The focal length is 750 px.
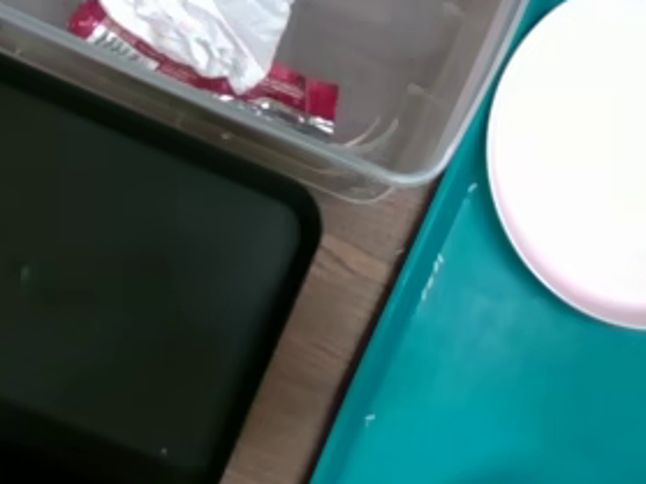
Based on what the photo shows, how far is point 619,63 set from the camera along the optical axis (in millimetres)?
402

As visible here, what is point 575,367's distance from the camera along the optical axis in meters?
0.399

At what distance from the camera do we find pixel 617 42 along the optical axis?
0.402 meters

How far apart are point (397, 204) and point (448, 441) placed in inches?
5.13

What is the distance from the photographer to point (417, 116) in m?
0.400

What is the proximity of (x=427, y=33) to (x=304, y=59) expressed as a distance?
66mm

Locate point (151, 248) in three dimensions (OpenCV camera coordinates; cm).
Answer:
(-8.7, 0.4, 39.6)

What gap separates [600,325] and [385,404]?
4.96 inches

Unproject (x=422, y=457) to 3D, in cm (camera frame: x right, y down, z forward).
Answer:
(5.4, 11.6, 39.6)

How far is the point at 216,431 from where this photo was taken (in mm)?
394

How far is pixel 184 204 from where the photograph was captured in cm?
39.8

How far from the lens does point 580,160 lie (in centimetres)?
40.0

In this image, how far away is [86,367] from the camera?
393 mm

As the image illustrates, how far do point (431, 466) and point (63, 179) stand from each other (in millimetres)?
242

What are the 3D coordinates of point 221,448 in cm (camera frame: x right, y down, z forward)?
(-5.2, 10.8, 39.3)

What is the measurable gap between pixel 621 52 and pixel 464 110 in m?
0.157

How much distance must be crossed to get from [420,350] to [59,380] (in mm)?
187

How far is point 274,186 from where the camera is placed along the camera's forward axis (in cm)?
40.0
